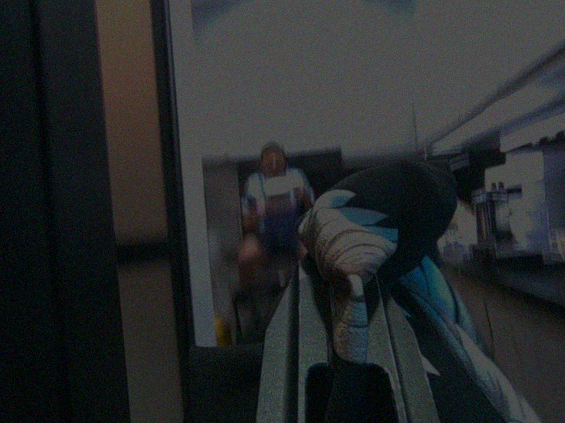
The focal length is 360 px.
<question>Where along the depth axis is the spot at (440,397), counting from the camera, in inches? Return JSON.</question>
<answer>{"answer_in": 2.9}</answer>
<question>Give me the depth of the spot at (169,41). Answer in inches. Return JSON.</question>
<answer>{"answer_in": 41.2}</answer>
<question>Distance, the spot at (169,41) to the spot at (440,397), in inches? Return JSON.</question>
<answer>{"answer_in": 45.9}</answer>
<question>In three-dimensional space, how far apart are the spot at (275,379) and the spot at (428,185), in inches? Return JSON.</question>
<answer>{"answer_in": 2.3}</answer>
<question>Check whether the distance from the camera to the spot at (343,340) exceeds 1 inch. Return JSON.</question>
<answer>{"answer": true}</answer>
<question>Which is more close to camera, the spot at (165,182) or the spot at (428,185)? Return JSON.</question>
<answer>{"answer": "spot at (428,185)"}</answer>
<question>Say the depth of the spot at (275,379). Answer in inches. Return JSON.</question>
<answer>{"answer_in": 2.7}</answer>
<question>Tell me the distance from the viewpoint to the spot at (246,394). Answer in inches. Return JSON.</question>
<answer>{"answer_in": 3.0}</answer>
